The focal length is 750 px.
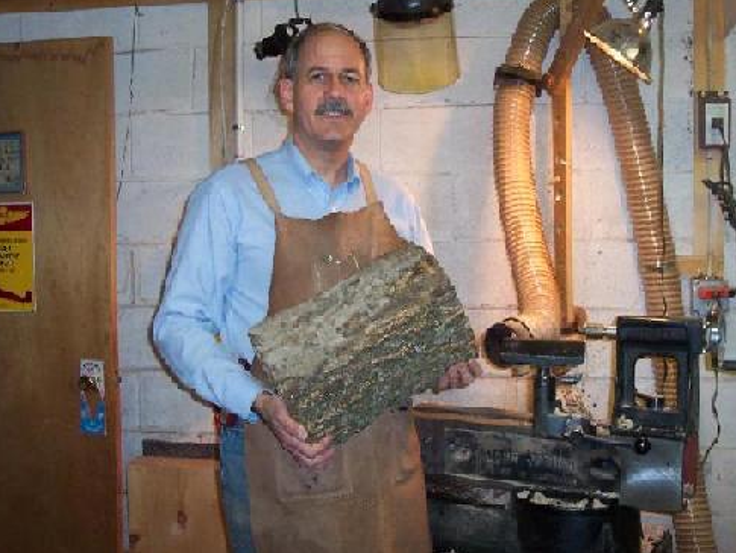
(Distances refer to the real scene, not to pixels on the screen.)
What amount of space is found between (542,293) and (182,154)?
1421 millimetres

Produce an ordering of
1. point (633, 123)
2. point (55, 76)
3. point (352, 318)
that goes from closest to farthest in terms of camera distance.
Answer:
point (352, 318) → point (633, 123) → point (55, 76)

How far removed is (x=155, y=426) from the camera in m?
2.85

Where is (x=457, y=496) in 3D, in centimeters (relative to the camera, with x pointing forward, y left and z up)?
(187, -22, -55)

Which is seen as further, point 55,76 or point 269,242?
point 55,76

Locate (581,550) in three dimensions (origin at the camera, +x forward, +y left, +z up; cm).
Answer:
(165, -47, -61)

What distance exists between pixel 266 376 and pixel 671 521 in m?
1.63

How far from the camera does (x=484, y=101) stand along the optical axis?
2.60 meters

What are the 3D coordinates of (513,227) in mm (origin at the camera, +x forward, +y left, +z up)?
(2380, -468, 158)

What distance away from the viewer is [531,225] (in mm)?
2367

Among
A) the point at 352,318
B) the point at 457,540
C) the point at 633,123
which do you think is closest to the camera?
the point at 352,318

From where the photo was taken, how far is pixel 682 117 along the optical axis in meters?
2.51

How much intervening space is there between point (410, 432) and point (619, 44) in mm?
1122

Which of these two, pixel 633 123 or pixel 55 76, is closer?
pixel 633 123

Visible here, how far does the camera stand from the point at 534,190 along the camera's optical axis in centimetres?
242

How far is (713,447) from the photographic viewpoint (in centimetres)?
252

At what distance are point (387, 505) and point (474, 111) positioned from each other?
145 centimetres

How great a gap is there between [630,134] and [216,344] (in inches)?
59.6

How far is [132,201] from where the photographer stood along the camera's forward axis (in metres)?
2.83

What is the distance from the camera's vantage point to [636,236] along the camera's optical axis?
242cm

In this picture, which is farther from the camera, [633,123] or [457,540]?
[633,123]

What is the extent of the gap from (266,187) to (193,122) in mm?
1184

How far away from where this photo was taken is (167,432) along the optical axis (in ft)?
9.32
